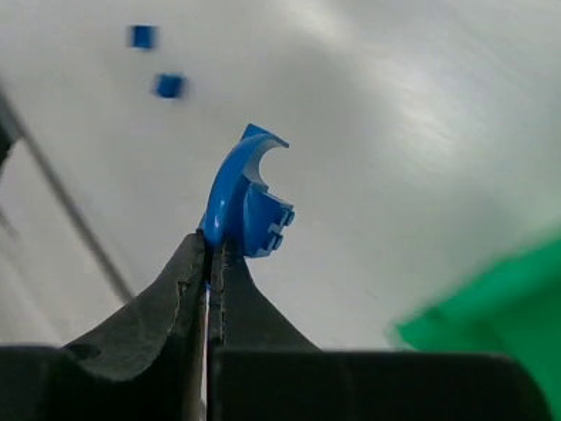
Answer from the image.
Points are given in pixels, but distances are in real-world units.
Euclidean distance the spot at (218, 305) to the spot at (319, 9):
9.8 in
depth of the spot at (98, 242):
18.7 in
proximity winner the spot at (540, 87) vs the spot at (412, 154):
the spot at (540, 87)
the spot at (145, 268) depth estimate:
17.3 in
